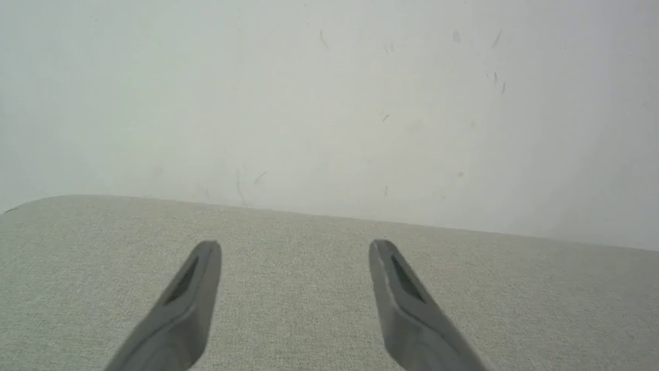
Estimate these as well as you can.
Q: Which is closest to the camera between the spot at pixel (160, 328) and the spot at pixel (116, 167)?
A: The spot at pixel (160, 328)
Q: Between the spot at pixel (402, 181) and the spot at pixel (264, 218), what's closest to the camera?
A: The spot at pixel (264, 218)
Q: Between the spot at pixel (450, 210) and the spot at pixel (347, 107), what's the distance?
A: 0.272 m
Q: Camera-to-spot at pixel (450, 210) range?
A: 0.706 m
Q: Depth reading at the spot at pixel (212, 196)?
A: 0.665 m
Q: Say the depth of the spot at pixel (347, 107).
A: 0.620 m
Q: How far apart are the spot at pixel (160, 328) and the spot at pixel (116, 167) in real space, point to point?
A: 0.655 m
